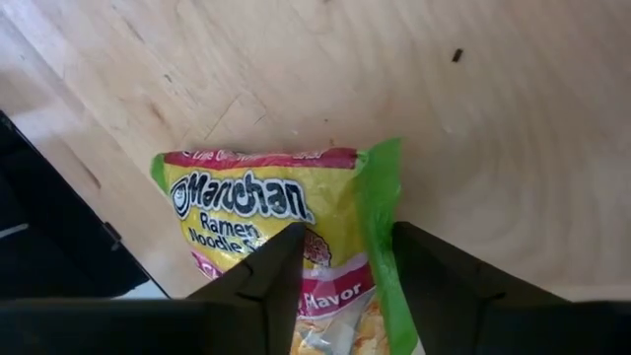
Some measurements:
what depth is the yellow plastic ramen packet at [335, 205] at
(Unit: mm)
95
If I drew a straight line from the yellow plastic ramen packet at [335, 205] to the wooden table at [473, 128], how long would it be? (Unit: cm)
4.9
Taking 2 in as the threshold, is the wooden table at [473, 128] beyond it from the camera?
Yes
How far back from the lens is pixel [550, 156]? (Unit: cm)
9.1
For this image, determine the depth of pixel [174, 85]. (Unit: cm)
16.4
